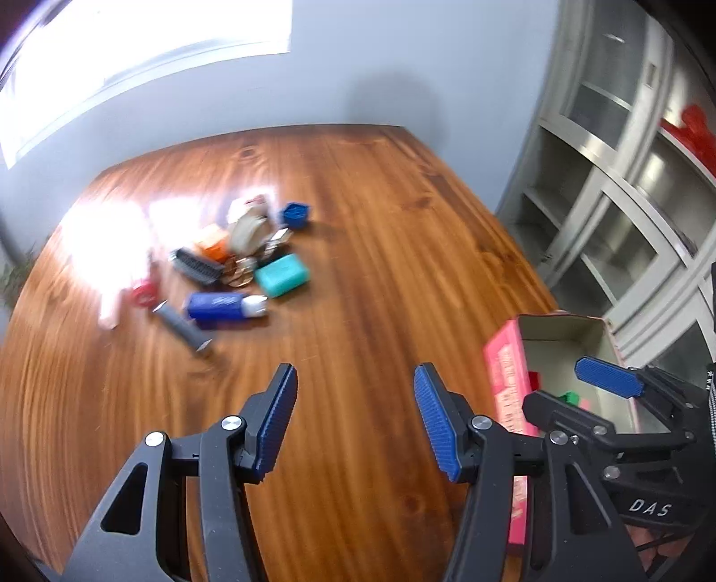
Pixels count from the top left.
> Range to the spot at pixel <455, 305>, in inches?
12.1 in
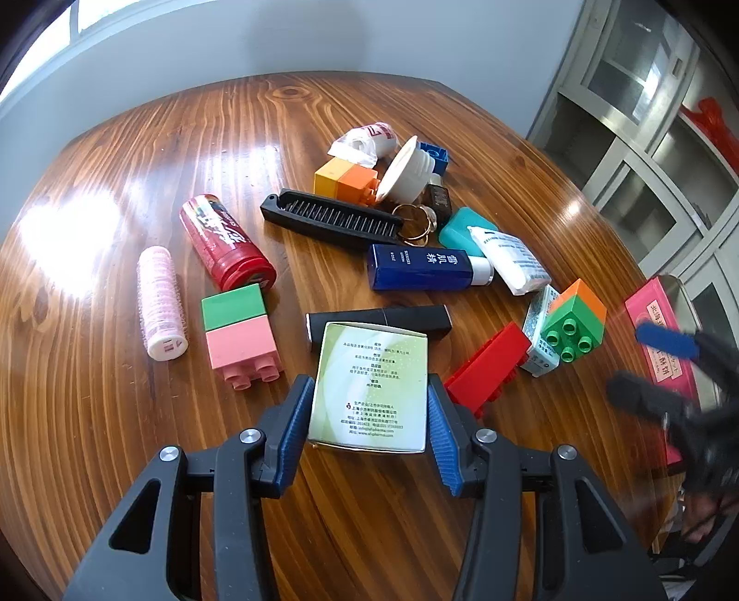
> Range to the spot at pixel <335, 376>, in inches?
4.1 in
